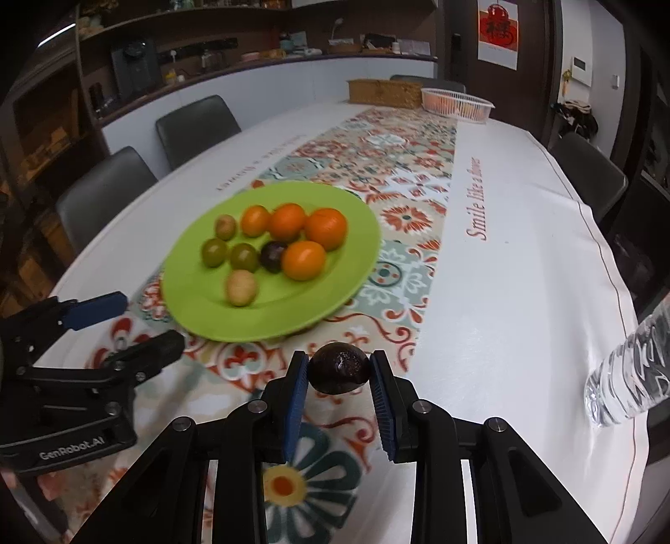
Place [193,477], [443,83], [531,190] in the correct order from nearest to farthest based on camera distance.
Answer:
[193,477] < [531,190] < [443,83]

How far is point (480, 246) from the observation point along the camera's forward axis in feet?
0.779

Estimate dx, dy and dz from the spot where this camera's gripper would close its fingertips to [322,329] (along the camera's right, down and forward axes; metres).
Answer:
(-0.013, -0.006, 0.060)

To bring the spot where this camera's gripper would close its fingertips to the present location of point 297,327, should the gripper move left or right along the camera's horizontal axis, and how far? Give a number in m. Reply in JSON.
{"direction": "left", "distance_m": 0.028}

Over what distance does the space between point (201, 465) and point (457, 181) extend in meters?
0.409

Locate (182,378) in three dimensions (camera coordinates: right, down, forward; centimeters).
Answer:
(-12.1, 7.0, 16.5)

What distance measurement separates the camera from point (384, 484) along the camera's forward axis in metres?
0.117

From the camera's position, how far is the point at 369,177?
340mm

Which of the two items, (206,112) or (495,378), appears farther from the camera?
(206,112)

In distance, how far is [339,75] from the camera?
54.37 inches

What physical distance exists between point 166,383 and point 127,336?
0.085 meters

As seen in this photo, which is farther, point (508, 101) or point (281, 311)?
point (508, 101)

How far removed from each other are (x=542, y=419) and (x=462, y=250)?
17.4cm

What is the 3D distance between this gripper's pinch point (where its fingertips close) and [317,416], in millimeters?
50

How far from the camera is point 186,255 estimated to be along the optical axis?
9.27 inches

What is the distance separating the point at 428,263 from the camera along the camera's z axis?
226 mm

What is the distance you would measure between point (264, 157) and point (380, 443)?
1.593 ft

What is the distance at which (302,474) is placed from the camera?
0.123m

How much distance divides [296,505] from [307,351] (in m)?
0.107

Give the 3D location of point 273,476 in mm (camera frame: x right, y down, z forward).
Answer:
(-40, 113, 122)

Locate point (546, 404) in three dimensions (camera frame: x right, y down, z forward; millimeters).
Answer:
(153, 86, 130)

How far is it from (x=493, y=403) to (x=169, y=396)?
0.776 ft

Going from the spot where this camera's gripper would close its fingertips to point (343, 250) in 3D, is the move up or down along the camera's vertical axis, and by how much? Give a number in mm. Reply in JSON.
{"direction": "up", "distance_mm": 70}

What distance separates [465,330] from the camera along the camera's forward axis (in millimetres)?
179

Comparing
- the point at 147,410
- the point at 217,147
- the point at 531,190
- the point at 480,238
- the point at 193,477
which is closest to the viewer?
the point at 193,477

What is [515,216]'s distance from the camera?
0.274 m

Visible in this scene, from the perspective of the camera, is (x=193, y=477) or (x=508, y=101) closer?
(x=193, y=477)
